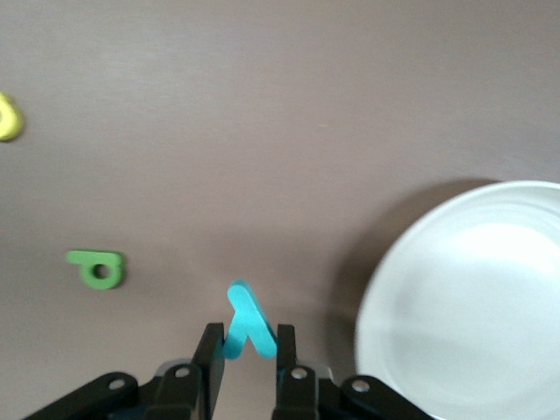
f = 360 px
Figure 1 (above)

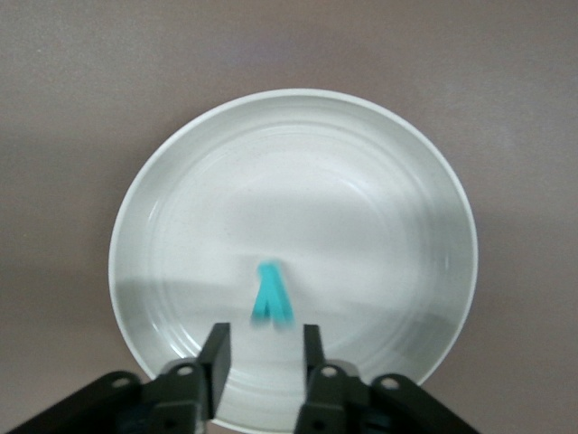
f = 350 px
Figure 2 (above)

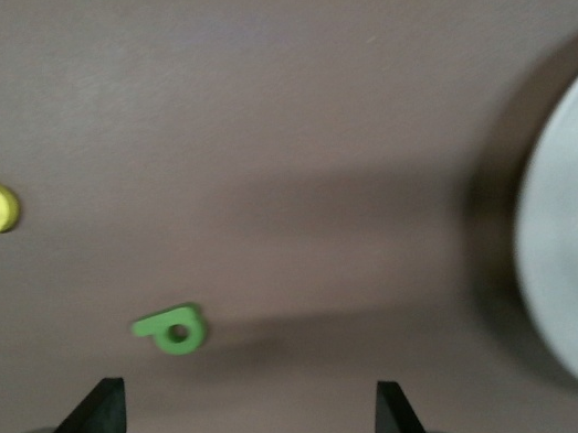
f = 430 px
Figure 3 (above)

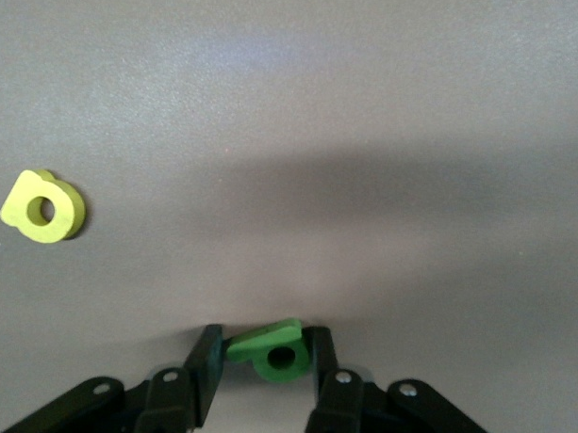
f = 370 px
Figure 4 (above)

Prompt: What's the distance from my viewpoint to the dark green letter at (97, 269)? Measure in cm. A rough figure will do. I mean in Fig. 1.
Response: 23

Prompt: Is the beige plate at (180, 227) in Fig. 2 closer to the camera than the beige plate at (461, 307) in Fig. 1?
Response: yes

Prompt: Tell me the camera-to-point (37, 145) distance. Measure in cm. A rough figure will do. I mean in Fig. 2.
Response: 18

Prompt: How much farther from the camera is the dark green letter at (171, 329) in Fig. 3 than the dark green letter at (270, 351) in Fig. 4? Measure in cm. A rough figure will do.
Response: 6

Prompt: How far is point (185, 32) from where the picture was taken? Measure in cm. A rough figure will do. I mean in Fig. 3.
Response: 19

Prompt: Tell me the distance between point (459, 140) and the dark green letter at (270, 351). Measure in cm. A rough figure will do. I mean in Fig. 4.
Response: 12

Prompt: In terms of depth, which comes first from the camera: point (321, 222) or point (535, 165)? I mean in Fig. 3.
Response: point (535, 165)

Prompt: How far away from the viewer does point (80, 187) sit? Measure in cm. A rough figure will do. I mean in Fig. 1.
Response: 22

